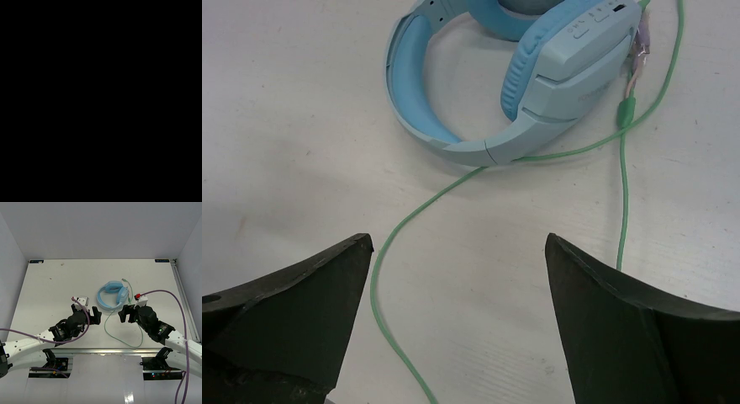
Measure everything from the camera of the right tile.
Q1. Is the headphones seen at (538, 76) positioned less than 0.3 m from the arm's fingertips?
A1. Yep

